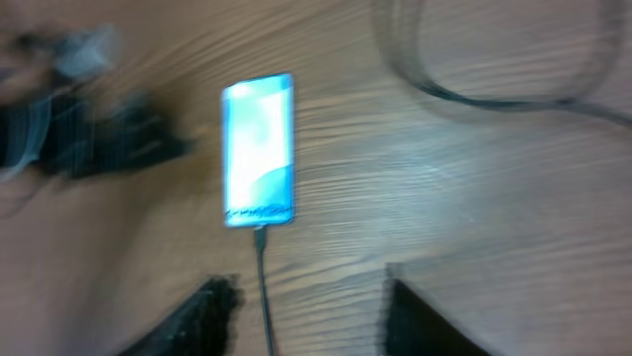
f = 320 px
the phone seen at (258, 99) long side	16.0 centimetres
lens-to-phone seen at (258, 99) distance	34.9 centimetres
